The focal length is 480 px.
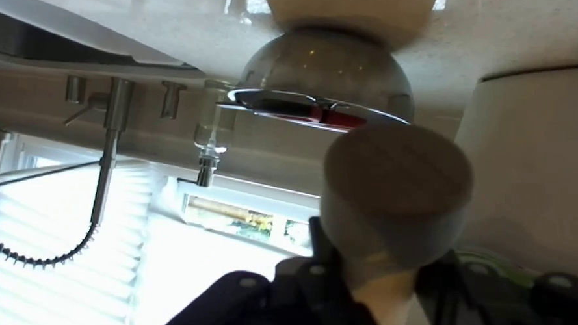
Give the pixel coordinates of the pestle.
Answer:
(397,181)

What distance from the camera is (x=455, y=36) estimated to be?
1.393 feet

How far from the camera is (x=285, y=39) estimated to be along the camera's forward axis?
464mm

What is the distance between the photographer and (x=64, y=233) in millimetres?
1189

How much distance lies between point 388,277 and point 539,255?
1.151 feet

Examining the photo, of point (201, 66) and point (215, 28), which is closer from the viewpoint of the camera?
point (215, 28)

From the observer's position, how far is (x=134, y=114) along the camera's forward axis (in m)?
1.108

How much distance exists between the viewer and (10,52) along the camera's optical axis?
1129mm

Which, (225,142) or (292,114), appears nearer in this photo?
(292,114)

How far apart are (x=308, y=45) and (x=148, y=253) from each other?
0.839m

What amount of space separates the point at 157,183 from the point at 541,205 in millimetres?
885

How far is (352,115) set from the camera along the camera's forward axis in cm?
44.7

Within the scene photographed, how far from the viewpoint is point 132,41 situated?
2.595 feet

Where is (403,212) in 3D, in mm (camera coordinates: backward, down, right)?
(-111, 12, 27)

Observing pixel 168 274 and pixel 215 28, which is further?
pixel 168 274

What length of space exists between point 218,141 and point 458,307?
79.7cm

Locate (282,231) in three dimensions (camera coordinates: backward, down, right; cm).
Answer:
(-98.2, 14.3, -1.4)

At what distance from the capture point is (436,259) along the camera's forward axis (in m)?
0.120
